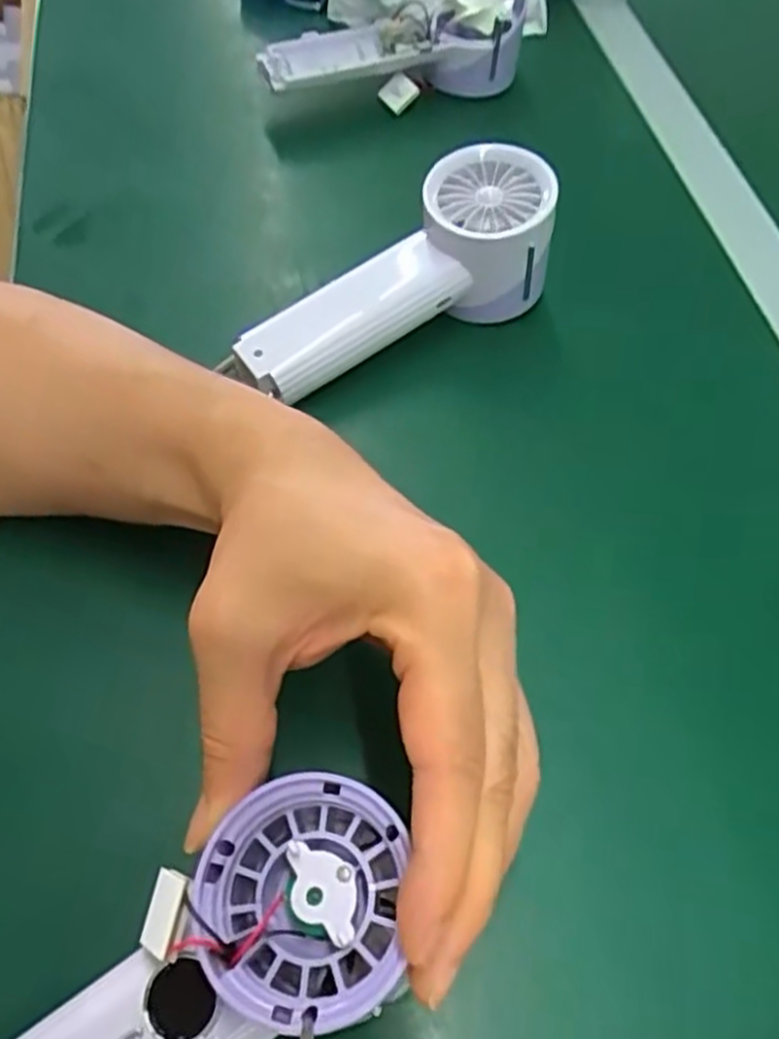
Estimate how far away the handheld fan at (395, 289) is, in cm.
37.9
